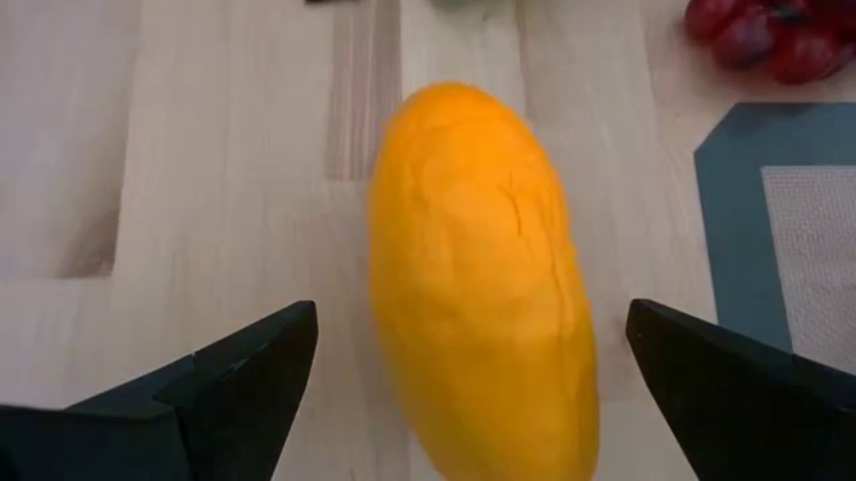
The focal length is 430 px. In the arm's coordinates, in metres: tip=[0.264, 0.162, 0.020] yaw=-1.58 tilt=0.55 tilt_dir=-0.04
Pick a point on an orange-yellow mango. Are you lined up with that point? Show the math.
Orange-yellow mango: pixel (484, 286)
Where the gripper would land: (471, 315)
Error right in the image ≈ 0.000 m
Error up in the image ≈ 0.005 m
Image right, in the arm's axes = (cos(yaw), sin(yaw)) = (cos(-1.58), sin(-1.58)) = (-0.009, -1.000)
Image up, in the arm's axes = (-sin(yaw), cos(yaw)) = (1.000, -0.009)
Move = error right · image right + error up · image up = 0.000 · (-0.009, -1.000) + 0.005 · (1.000, -0.009) = (0.005, 0.000) m
Goal = tip + move = (0.264, 0.162) + (0.005, 0.000) = (0.269, 0.162) m
Length of the move = √(0.005² + 0.000²) = 0.005 m
Lined up (within 0.02 m)? 0.005 < 0.02, so yes
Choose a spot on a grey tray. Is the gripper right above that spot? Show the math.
Grey tray: pixel (729, 201)
Where the gripper would land: (471, 315)
Error right in the image ≈ 0.098 m
Error up in the image ≈ 0.042 m
Image right, in the arm's axes = (cos(yaw), sin(yaw)) = (cos(-1.58), sin(-1.58)) = (-0.009, -1.000)
Image up, in the arm's axes = (-sin(yaw), cos(yaw)) = (1.000, -0.009)
Move = error right · image right + error up · image up = 0.098 · (-0.009, -1.000) + 0.042 · (1.000, -0.009) = (0.041, -0.098) m
Goal = tip + move = (0.264, 0.162) + (0.041, -0.098) = (0.305, 0.064) m
Length of the move = √(0.041² + (-0.098)²) = 0.106 m
Lined up (within 0.02 m)? 0.106 ≥ 0.02, so no
